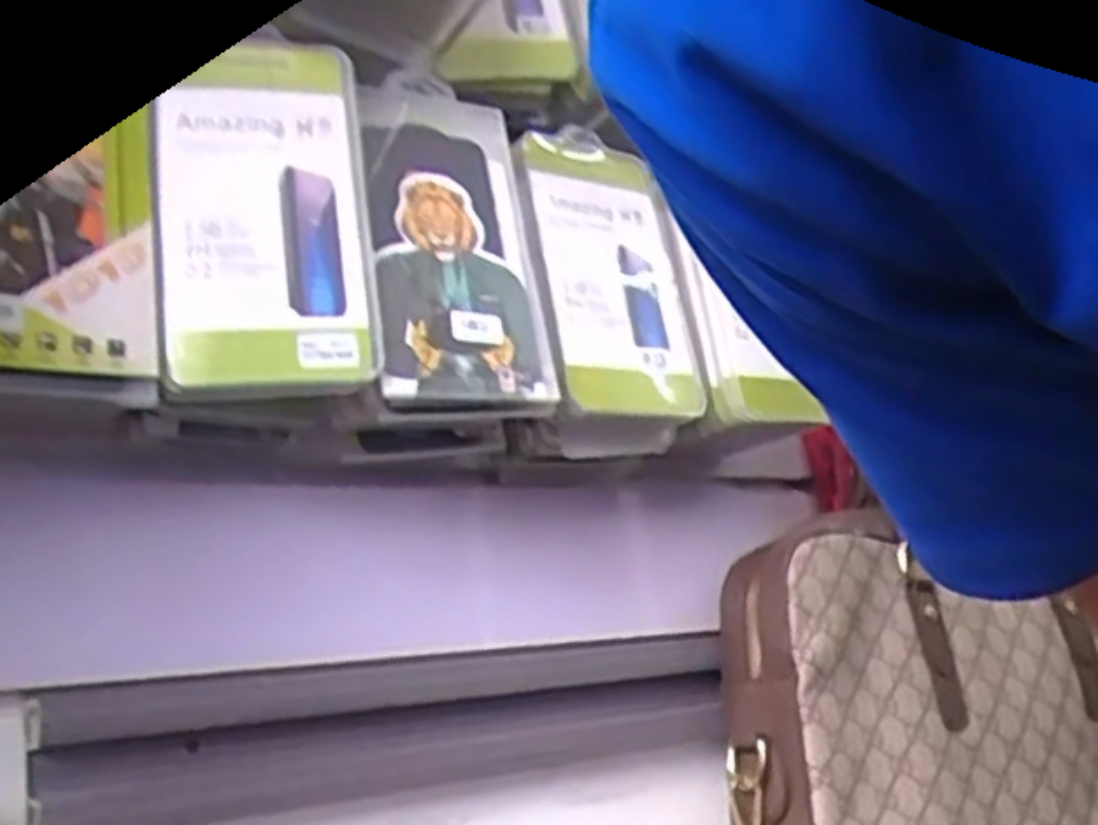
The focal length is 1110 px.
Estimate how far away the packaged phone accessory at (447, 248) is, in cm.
55.3
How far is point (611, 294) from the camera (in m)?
0.620
